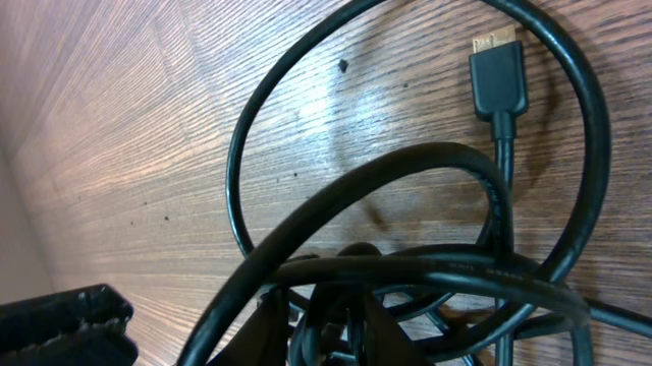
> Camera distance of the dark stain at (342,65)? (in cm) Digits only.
14.1
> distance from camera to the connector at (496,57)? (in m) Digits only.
0.100
